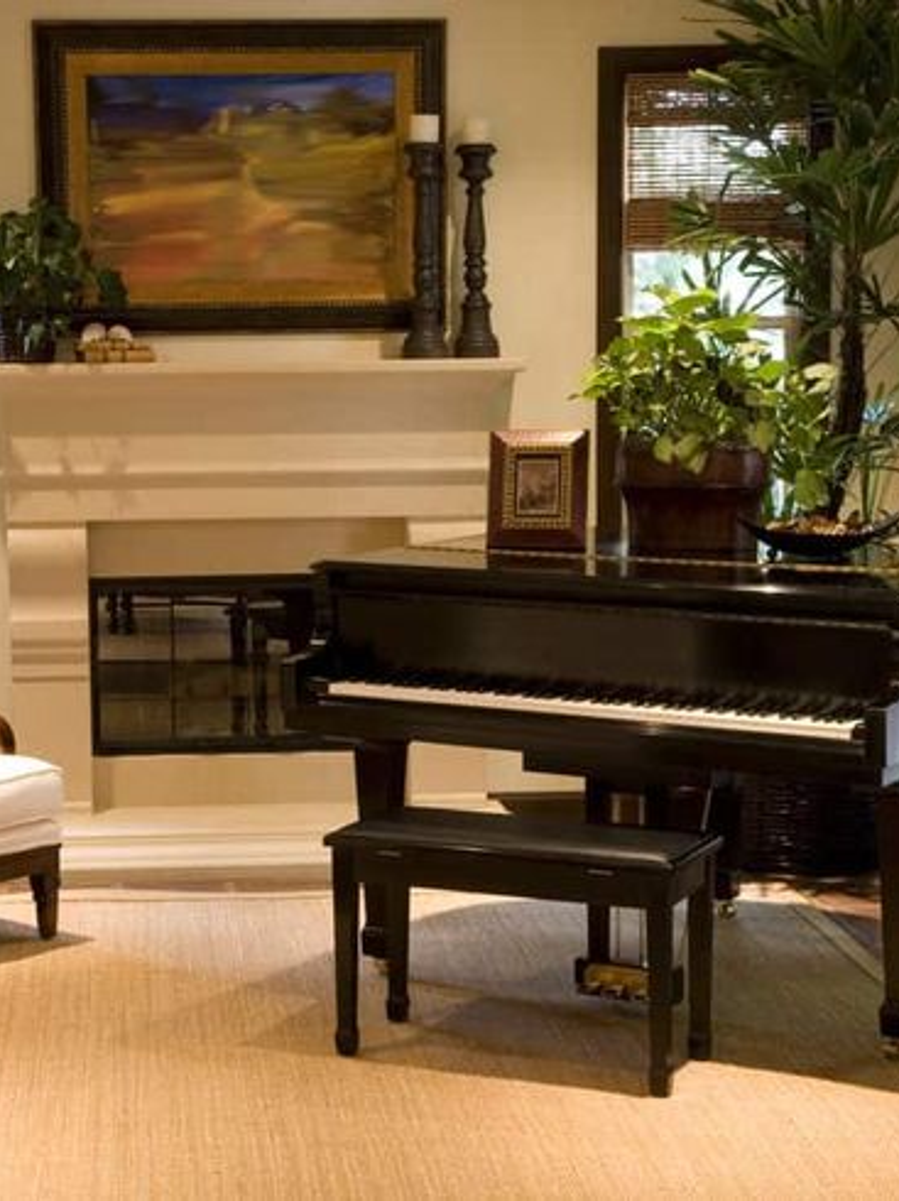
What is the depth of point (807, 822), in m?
6.297
